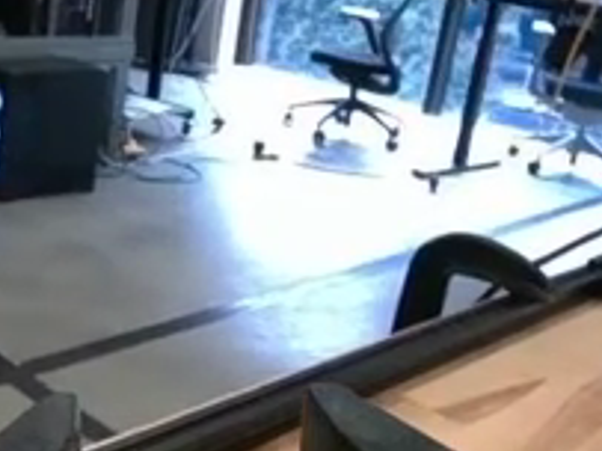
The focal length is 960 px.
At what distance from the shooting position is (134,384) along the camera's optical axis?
85.22 inches

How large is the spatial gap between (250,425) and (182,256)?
2.561m

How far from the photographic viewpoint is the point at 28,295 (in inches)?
100.60

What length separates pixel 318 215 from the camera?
12.069ft

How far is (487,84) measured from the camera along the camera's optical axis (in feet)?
16.268

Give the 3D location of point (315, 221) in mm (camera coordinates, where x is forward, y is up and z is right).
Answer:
(3590, 14, 37)

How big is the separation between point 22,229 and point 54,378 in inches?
40.37

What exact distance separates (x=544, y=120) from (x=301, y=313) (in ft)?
8.429

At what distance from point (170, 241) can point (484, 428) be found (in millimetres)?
2619

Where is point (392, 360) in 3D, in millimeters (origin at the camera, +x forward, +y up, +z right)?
(598, -81, 52)

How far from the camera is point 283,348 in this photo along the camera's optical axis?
2515 mm

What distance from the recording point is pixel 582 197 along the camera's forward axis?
14.507 ft

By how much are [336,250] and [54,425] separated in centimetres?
324.1

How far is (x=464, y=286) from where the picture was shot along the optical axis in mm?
776

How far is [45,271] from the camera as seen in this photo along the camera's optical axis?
8.980ft

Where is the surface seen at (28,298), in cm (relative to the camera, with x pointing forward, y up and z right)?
(253.4, -19.7, -74.2)

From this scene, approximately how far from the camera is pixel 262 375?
234.0 centimetres
